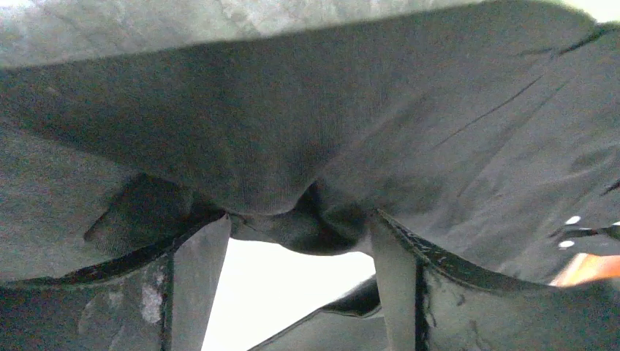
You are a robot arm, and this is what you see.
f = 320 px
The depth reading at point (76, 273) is 2.9 inches.
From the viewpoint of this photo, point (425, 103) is 5.9 inches away.
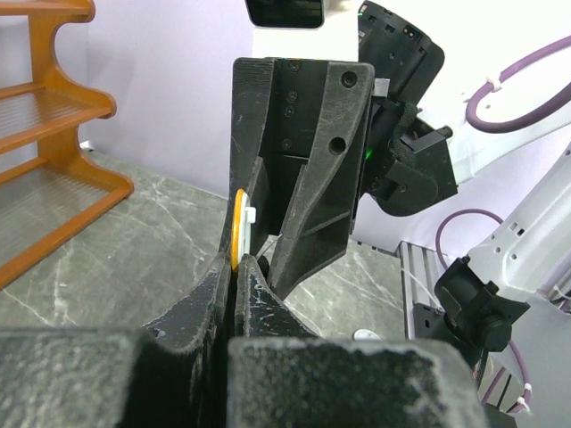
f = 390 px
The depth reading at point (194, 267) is 22.3 inches.
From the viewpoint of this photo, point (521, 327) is 25.5 inches away.
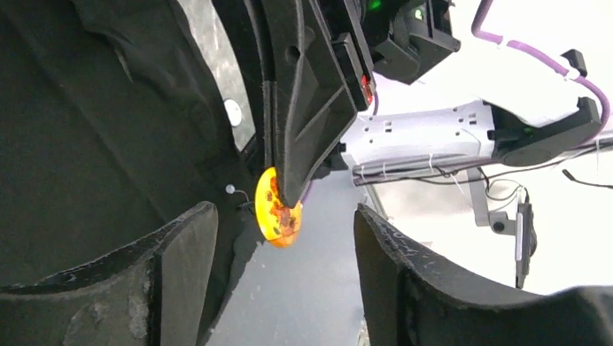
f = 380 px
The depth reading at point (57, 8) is 14.2 inches.
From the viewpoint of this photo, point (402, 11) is 10.9 inches away.
